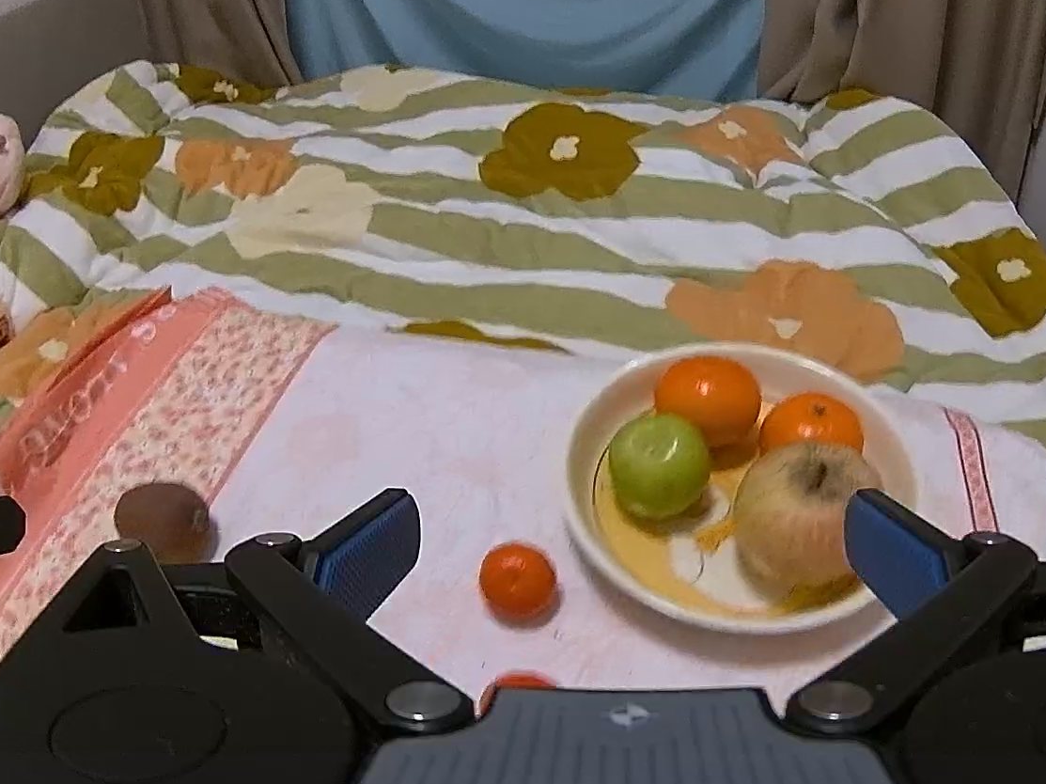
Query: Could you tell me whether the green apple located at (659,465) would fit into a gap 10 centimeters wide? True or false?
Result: true
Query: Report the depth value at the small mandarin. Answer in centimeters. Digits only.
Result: 31.0
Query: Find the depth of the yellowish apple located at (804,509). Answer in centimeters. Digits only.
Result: 30.1
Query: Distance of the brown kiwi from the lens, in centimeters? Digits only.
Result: 30.9
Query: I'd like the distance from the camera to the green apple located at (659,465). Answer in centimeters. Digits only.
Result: 34.5
